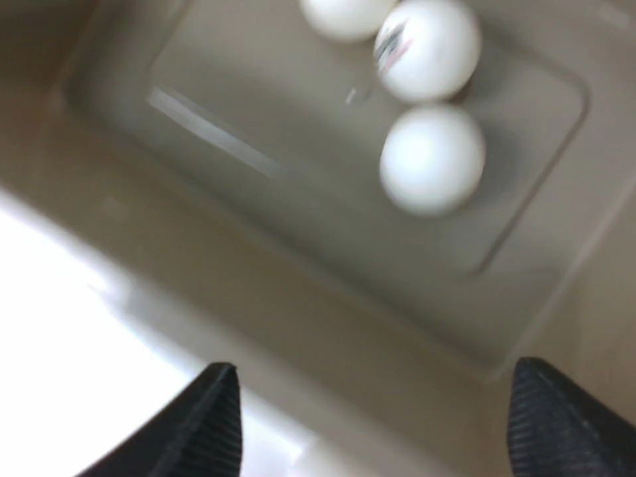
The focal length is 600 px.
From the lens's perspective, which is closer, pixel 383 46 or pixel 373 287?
pixel 383 46

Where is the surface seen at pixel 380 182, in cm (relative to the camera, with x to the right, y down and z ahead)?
(2.8, -2.5, 26.4)

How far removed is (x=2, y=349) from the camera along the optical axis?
0.298m

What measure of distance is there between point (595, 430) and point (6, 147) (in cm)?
20.3

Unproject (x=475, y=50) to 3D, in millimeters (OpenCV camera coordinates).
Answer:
(61, -73, 233)

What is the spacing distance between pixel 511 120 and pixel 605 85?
0.041 meters

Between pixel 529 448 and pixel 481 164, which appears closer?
pixel 529 448

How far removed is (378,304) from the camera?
0.259 meters

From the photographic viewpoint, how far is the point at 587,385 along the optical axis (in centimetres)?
20.4

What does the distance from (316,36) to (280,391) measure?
165 mm

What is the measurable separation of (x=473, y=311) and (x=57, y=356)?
0.196 m

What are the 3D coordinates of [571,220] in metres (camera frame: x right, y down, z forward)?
(0.108, -0.008, 0.252)

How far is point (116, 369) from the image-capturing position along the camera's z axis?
28.9 cm

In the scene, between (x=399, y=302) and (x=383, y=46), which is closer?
(x=383, y=46)

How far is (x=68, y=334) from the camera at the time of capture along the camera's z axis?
292 mm

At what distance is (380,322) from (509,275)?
0.196ft

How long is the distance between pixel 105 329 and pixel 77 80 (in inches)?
4.54

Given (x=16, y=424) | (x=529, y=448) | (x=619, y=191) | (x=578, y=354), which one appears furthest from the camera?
(x=16, y=424)

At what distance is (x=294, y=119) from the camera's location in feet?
0.888

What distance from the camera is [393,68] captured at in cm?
22.9

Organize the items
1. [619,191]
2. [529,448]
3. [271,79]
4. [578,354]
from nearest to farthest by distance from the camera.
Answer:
1. [529,448]
2. [578,354]
3. [619,191]
4. [271,79]

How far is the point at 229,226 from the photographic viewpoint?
0.877ft

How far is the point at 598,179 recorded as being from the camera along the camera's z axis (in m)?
0.251
